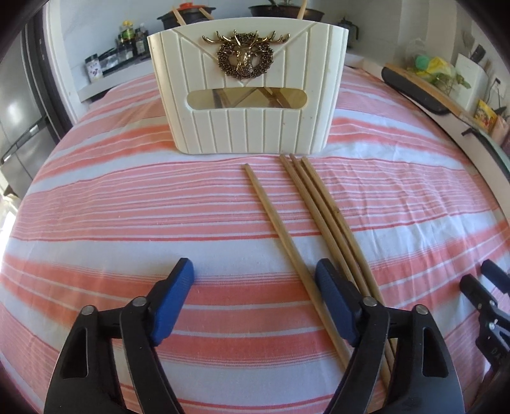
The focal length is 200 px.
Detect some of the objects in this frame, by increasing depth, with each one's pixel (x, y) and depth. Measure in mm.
- wooden chopstick: [340, 346]; 84 mm
- white utensil holder: [271, 54]; 102 mm
- wooden chopstick: [319, 211]; 139 mm

